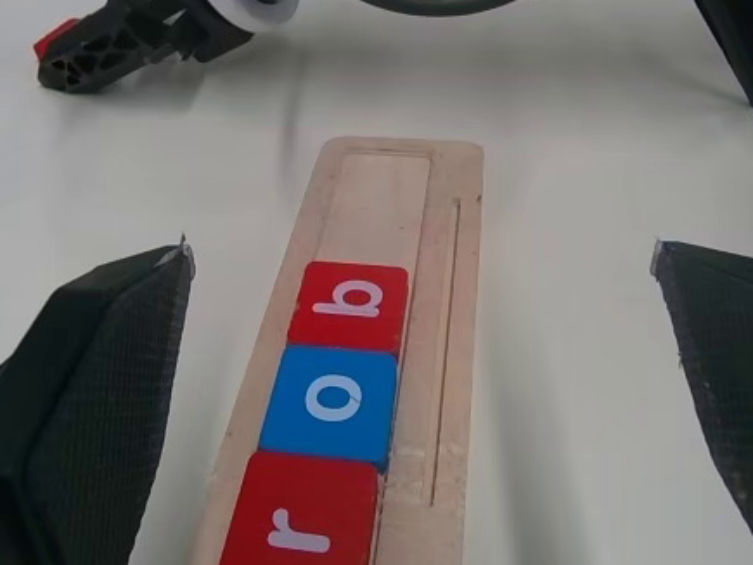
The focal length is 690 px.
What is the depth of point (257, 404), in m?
0.174
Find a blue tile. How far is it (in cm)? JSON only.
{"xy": [329, 409], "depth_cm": 16.6}
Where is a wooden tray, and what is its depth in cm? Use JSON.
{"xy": [388, 201], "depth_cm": 23.0}
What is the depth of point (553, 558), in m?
0.150
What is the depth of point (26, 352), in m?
0.069
